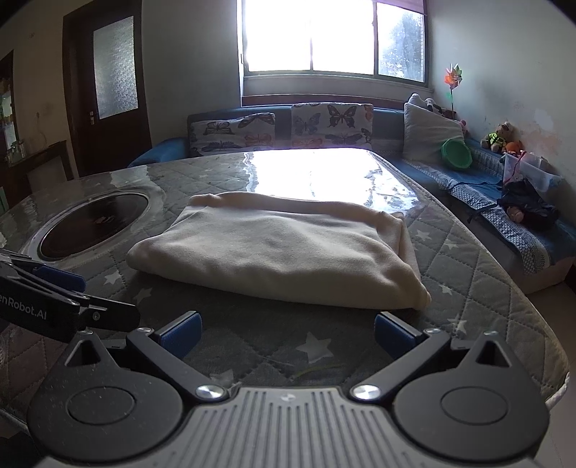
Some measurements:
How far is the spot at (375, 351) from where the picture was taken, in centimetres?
Around 17.3 centimetres.
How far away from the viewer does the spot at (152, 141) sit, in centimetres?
Around 187.4 centimetres.
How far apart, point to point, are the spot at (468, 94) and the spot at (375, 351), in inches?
Around 108.6 inches.
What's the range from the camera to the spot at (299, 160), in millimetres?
Around 573 millimetres.
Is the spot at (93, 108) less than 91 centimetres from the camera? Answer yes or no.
No.
